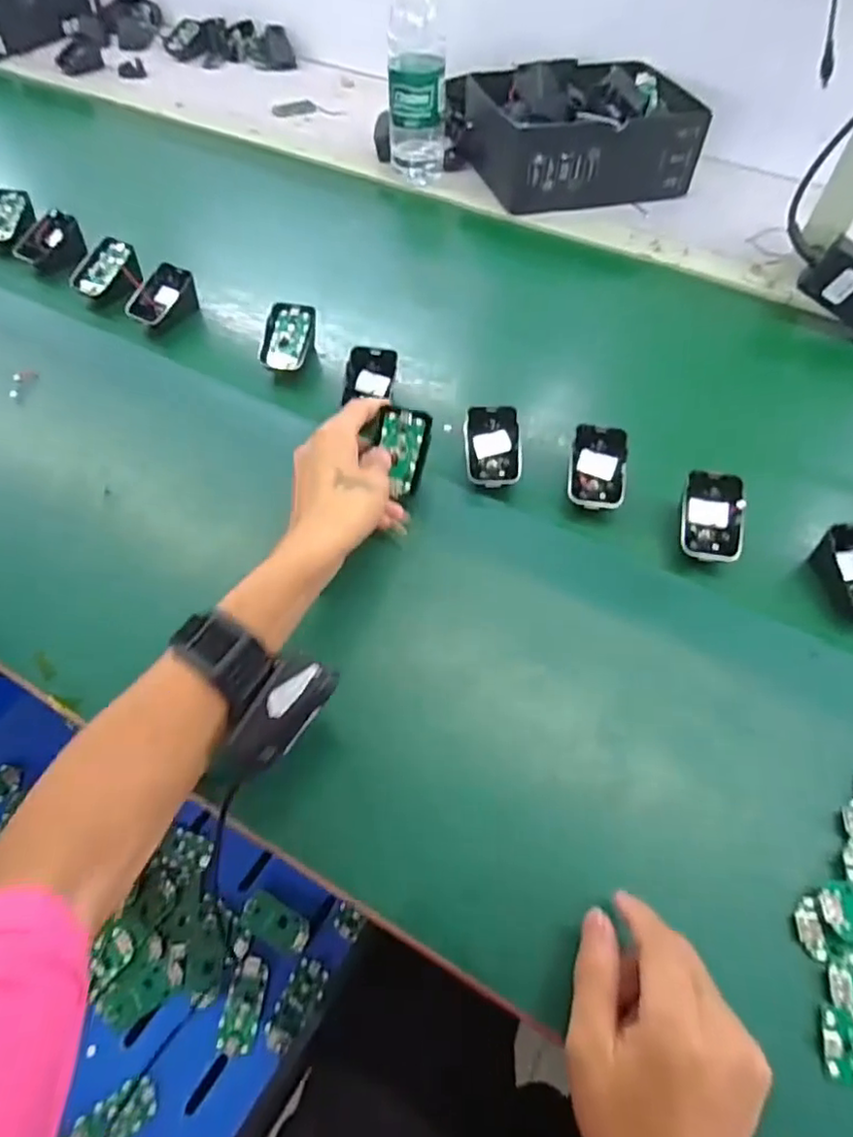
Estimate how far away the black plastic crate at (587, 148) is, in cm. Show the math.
Endpoints: (463, 141), (711, 118)
Physical span ≈ 30.6 cm
Span in pixels = √((711 − 463)² + (141 − 118)²) = 249 px
Focal length ≈ 620 px
Depth = focal length × physical span ÷ span in pixels = 620 × 30.6 ÷ 249 = 76.2 cm
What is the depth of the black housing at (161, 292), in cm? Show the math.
Endpoints: (191, 272), (140, 324)
Physical span ≈ 7.3 cm
Span in pixels = √((191 − 140)² + (324 − 272)²) = 73 px
Depth = focal length × physical span ÷ span in pixels = 620 × 7.3 ÷ 73 = 62.0 cm
